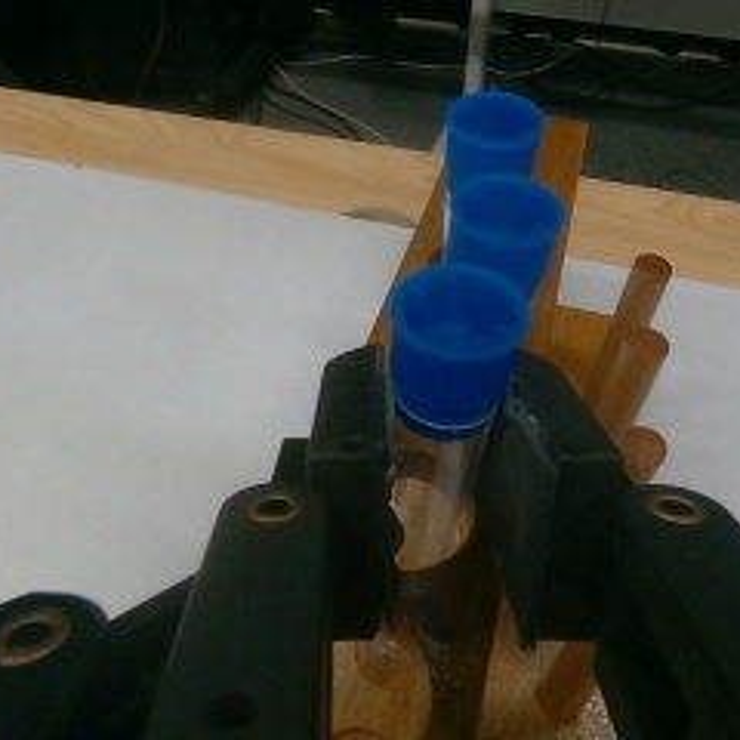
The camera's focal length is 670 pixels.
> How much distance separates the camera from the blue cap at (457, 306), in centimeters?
Depth: 7.5 centimeters.
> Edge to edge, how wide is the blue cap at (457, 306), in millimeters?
Looks like 13 millimeters.
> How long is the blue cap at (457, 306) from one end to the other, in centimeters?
close to 2.0 centimeters
